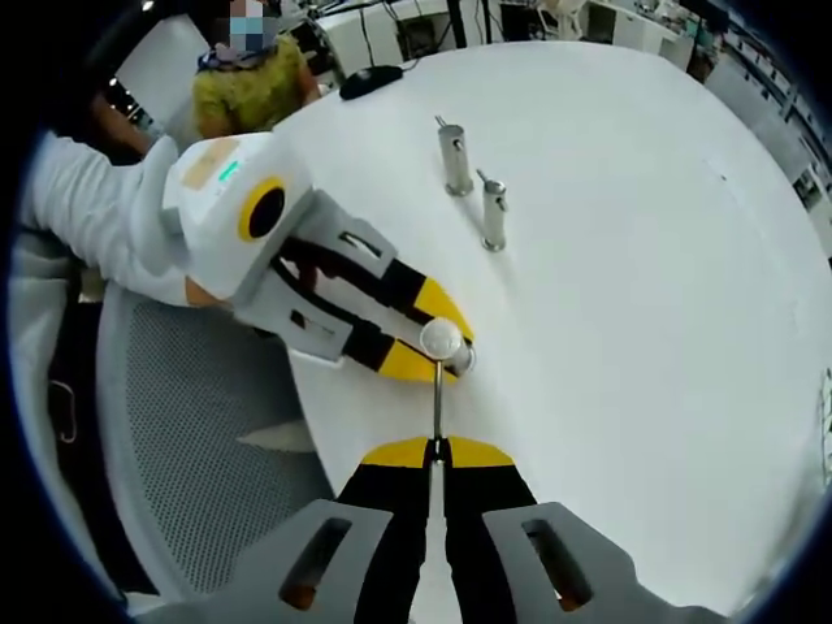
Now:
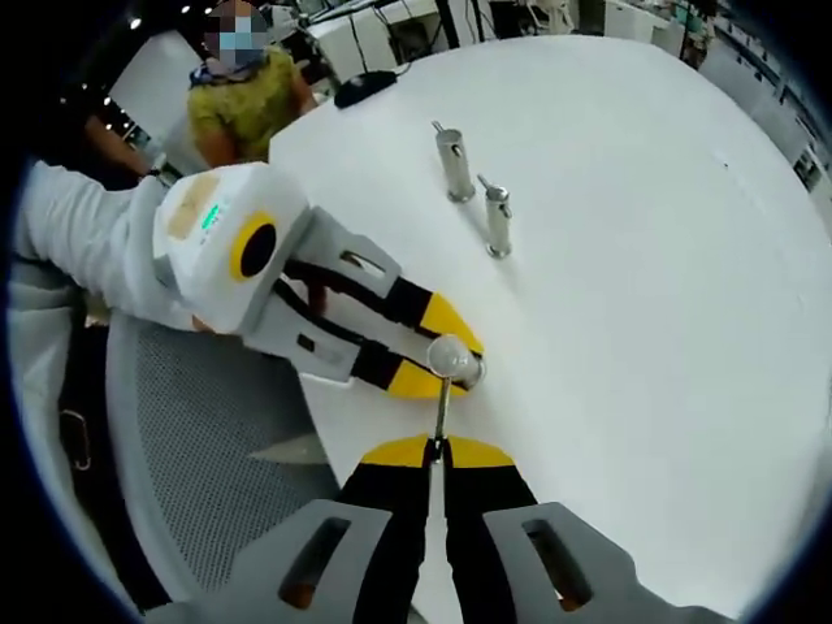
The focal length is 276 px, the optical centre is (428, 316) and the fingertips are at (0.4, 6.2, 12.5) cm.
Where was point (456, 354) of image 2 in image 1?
[448, 338]
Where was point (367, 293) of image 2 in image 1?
[363, 272]
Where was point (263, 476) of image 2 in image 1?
[249, 462]
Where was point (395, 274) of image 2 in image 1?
[391, 257]
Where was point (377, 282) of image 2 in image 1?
[373, 263]
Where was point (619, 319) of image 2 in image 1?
[610, 317]
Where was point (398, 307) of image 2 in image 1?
[392, 288]
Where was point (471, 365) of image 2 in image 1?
[462, 351]
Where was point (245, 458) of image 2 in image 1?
[231, 443]
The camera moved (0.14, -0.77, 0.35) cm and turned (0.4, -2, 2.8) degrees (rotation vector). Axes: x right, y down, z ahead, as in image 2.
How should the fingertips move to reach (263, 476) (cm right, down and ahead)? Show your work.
Match in image 1: (249, 462)
Lens distortion: too large to triangulate
Depth ≈ 17.2 cm
Right of the camera ≈ -13.9 cm
Down from the camera ≈ 13.4 cm
Offset = (right, down, depth) − fingertips = (-13.9, 13.4, 17.2) − (0.4, 6.2, 12.5) = (-14.3, 7.2, 4.7) cm
Would closing now pinch that exact spot? no
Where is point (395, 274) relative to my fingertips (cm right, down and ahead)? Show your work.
Match in image 1: (391, 257)
Lens distortion: too large to triangulate
Depth ≈ 14.7 cm
Right of the camera = (x − centre x) × depth ÷ focal length = (395 − 428) × 14.7 ÷ 276 = -1.8 cm
Down from the camera = (y − centre y) × depth ÷ focal length = (274 − 316) × 14.7 ÷ 276 = -2.2 cm
Offset = (right, down, depth) − fingertips = (-1.8, -2.2, 14.7) − (0.4, 6.2, 12.5) = (-2.2, -8.4, 2.2) cm
Would closing now pinch that exact spot? no
